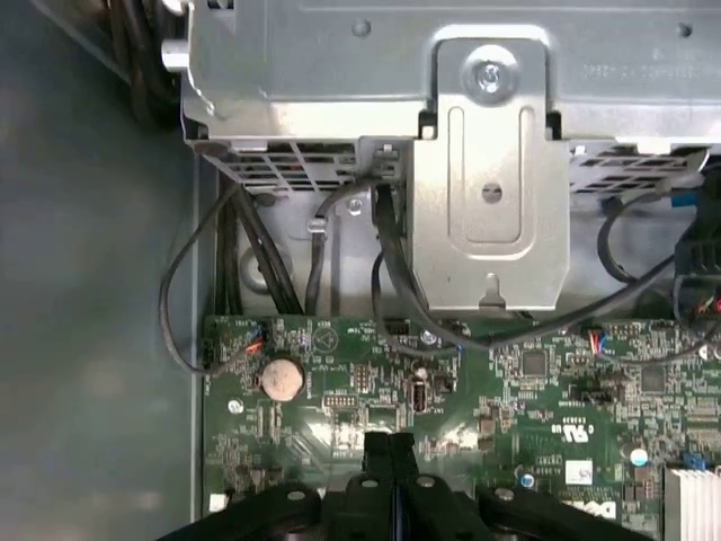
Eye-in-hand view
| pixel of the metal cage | (338, 69) |
